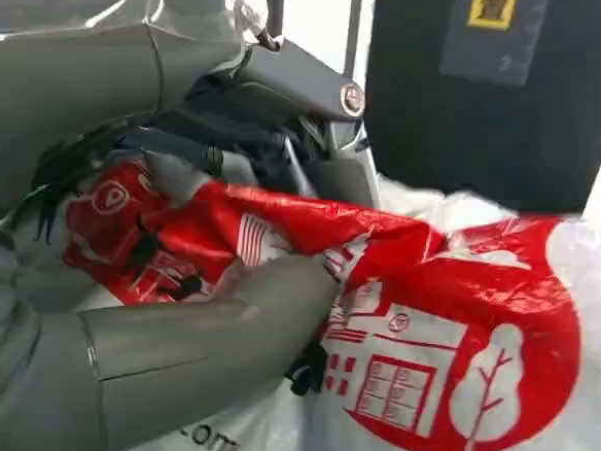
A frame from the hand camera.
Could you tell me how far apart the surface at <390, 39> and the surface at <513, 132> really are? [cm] About 9cm.
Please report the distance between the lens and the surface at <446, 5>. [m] About 0.25m.
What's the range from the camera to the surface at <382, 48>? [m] About 0.28m.
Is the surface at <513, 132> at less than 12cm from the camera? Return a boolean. False
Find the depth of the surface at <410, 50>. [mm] About 269mm.
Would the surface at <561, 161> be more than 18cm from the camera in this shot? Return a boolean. True
